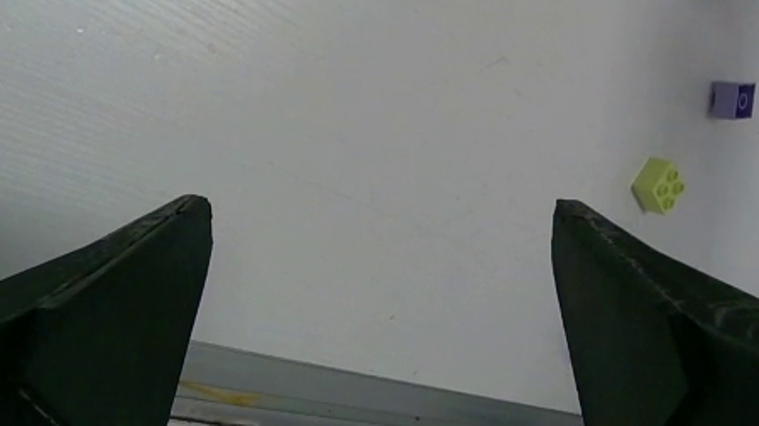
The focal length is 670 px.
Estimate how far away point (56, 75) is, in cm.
26.8
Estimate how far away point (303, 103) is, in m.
0.338
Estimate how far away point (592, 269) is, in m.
0.116
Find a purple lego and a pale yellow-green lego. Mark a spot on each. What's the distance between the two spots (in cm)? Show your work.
Purple lego: pixel (731, 98), depth ≈ 56.1 cm
Pale yellow-green lego: pixel (656, 186), depth ≈ 51.8 cm
Gap across the image ≈ 10.8 cm
Depth gap = 56.1 − 51.8 = 4.3 cm
Distance = √(gap across the image² + depth gap²) = √(10.8² + 4.3²) = 11.6 cm
